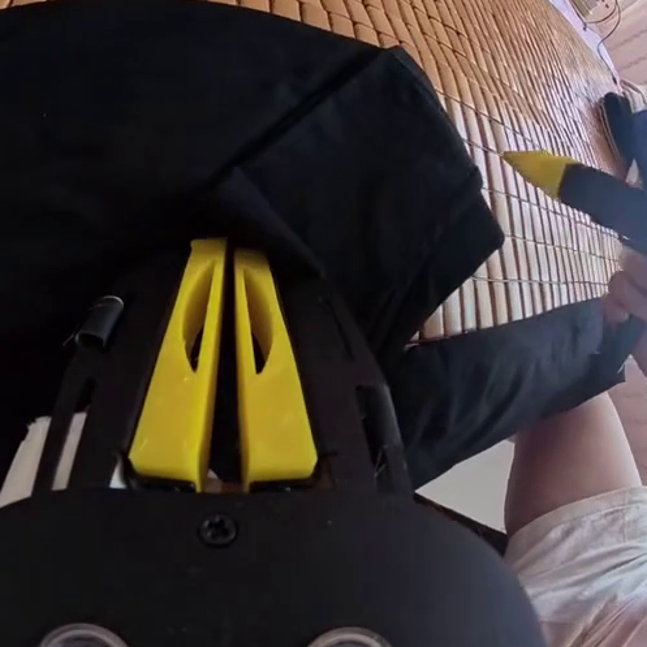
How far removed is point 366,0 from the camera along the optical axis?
0.764 ft

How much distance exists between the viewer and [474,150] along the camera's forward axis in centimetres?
28.4

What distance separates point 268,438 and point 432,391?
0.575 feet

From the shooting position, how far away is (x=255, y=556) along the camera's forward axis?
2.00 inches

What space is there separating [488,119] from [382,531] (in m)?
0.366

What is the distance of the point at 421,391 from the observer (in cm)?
22.2

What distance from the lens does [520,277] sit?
309 mm

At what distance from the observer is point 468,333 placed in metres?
0.252

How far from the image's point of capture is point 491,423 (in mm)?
285

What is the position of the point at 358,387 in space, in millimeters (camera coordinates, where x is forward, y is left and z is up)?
(85, -8, -14)

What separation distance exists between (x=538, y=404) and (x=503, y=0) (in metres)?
0.591

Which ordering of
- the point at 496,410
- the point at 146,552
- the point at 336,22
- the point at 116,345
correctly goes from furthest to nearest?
the point at 496,410 > the point at 336,22 > the point at 116,345 > the point at 146,552

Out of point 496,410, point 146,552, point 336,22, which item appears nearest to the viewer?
point 146,552

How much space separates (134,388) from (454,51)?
1.325ft

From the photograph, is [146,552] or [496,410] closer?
[146,552]

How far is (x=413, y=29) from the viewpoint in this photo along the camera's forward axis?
261 mm

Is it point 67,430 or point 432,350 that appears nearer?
point 67,430

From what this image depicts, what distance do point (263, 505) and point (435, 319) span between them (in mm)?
200

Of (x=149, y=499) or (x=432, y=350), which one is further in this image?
(x=432, y=350)

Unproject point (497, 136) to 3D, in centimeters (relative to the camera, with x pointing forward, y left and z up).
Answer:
(31.1, -17.9, 16.7)

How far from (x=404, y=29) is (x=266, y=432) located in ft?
1.103

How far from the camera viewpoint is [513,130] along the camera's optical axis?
0.335 meters

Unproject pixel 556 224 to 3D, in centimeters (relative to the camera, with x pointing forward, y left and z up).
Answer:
(37.1, -26.9, 9.4)
